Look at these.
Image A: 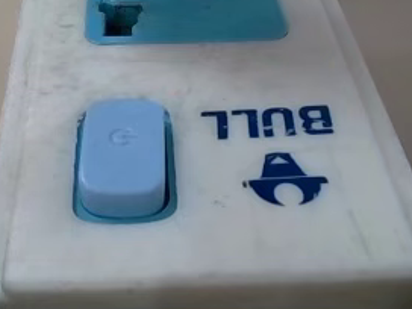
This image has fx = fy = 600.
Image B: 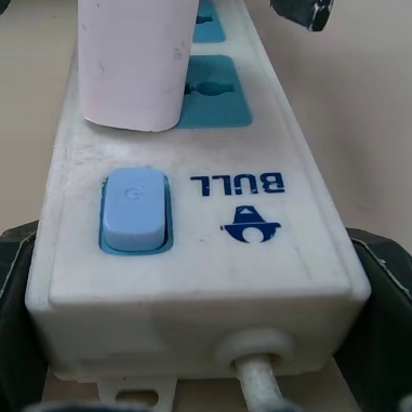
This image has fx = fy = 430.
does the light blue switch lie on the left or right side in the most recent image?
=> left
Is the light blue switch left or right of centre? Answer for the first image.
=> left
